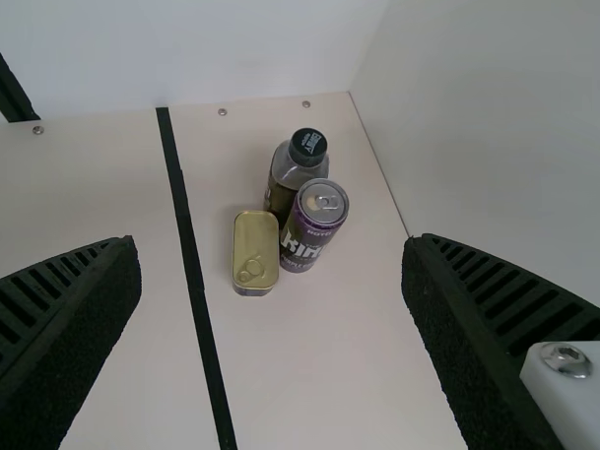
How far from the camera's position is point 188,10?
1.490 feet

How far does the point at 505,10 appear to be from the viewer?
0.359 m

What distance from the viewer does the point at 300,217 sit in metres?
0.396

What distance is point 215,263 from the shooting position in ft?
1.650

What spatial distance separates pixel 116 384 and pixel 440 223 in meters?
0.435

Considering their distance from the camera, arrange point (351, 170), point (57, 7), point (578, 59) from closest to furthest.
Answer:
point (578, 59) < point (57, 7) < point (351, 170)

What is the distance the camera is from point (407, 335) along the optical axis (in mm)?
515

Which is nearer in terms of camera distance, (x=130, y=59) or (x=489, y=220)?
(x=489, y=220)

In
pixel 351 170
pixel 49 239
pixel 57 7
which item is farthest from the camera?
pixel 351 170

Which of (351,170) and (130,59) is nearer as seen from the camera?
(130,59)

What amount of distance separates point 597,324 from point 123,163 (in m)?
0.563

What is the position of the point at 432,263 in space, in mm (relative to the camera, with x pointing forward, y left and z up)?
(96, -33, -10)

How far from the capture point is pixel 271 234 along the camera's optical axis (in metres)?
0.482

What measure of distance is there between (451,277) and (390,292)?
0.462m

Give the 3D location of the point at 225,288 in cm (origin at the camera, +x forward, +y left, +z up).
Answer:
(49.3, 9.5, -8.0)

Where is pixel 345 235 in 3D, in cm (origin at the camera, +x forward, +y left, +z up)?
(55.8, -6.5, -1.5)

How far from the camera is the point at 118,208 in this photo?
0.508 metres

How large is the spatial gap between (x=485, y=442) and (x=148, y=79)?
0.576 meters

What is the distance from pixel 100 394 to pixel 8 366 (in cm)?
42.4

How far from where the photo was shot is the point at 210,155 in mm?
569

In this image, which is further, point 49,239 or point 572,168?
point 49,239

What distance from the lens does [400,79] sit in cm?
53.3

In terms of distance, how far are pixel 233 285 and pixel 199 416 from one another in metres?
0.153
